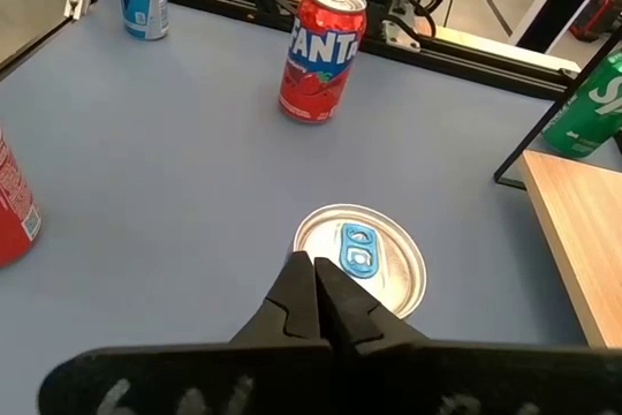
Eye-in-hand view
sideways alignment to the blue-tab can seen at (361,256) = Right: 2 cm.
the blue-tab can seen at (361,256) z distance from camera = 15 cm.
